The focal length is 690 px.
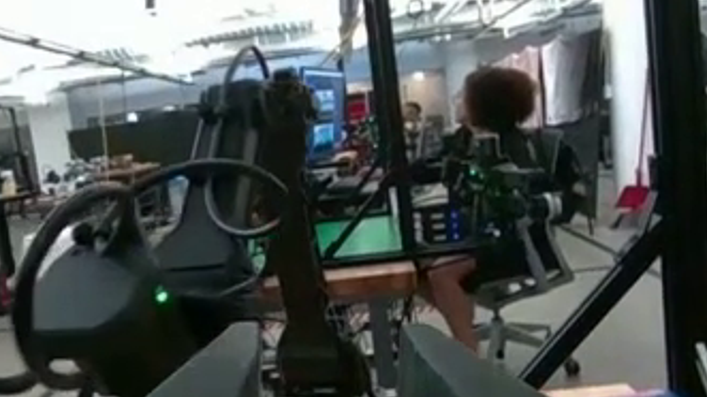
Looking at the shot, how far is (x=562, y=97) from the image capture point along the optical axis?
16.379 feet

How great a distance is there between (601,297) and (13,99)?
17.235ft

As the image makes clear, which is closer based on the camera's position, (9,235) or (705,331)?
(705,331)

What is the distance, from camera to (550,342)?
28.82 inches

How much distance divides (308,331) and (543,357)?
0.812ft

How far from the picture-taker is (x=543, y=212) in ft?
6.16

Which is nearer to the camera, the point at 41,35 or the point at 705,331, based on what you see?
the point at 705,331

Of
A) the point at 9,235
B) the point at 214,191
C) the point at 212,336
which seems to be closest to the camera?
the point at 212,336

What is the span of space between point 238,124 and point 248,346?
43.4 centimetres

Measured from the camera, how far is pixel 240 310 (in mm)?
386

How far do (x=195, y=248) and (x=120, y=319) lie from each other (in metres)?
0.14

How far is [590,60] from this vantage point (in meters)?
5.00

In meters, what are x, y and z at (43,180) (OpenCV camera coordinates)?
(-2.367, -0.142, 5.075)

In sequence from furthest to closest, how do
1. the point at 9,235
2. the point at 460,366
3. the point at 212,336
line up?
the point at 9,235 → the point at 212,336 → the point at 460,366

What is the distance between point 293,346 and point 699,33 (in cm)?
47.4

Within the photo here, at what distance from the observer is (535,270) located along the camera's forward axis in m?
1.86

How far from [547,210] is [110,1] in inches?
164.09

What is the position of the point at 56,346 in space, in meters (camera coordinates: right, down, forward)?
(-0.131, 0.066, 0.290)

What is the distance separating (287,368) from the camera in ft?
2.26

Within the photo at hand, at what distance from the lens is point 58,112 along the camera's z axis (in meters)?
5.12

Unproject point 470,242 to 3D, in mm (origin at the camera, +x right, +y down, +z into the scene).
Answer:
(316, 123, 1941)

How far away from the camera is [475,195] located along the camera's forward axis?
194.5 centimetres

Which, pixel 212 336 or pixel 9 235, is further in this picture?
pixel 9 235
